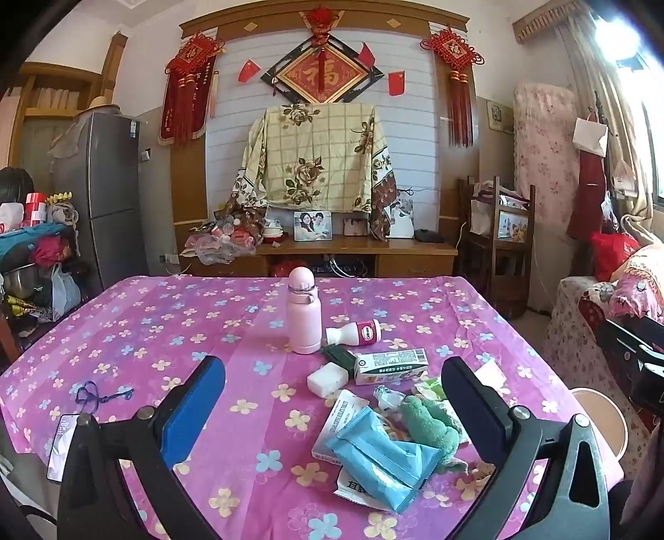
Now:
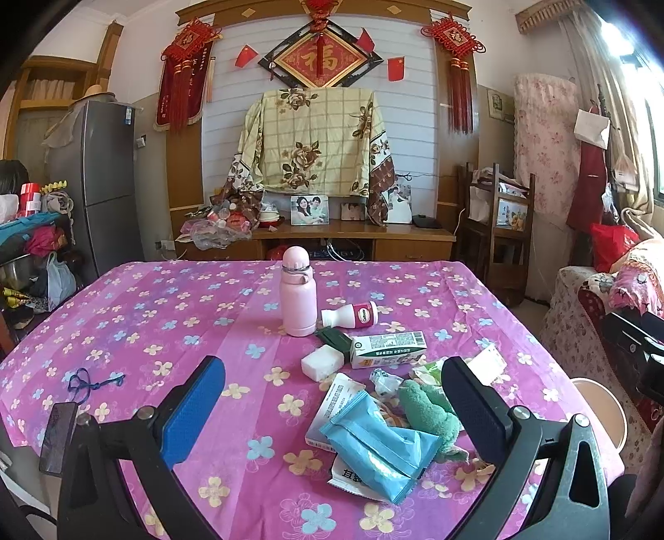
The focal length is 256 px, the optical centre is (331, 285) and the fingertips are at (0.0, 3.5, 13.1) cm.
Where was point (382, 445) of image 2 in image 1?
[385, 458]
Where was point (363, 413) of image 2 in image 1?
[367, 427]
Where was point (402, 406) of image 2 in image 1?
[405, 421]
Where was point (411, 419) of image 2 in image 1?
[413, 433]
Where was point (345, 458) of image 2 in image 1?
[350, 470]
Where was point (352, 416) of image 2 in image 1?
[357, 431]
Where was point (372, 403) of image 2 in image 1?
[375, 419]
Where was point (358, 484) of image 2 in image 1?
[362, 495]
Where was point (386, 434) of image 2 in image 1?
[389, 448]
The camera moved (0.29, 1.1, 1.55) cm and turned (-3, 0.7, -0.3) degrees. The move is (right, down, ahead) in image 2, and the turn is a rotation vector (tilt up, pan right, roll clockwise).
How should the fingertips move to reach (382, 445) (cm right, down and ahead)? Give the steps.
Same point in image 1: (385, 458)
Lens distortion: too large to triangulate
Estimated depth ~ 22.3 cm
Right of the camera ~ 5.3 cm
Down from the camera ~ 16.6 cm
Offset = (right, down, depth) - fingertips = (5.3, 16.6, 22.3) - (0.0, 3.5, 13.1) = (5.3, 13.1, 9.2) cm
Between the fingers? no
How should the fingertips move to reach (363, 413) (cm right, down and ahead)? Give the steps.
Same point in image 1: (367, 427)
Lens distortion: too large to triangulate
Estimated depth ~ 25.0 cm
Right of the camera ~ 3.5 cm
Down from the camera ~ 13.7 cm
Offset = (right, down, depth) - fingertips = (3.5, 13.7, 25.0) - (0.0, 3.5, 13.1) = (3.5, 10.2, 11.9) cm
Between the fingers? no
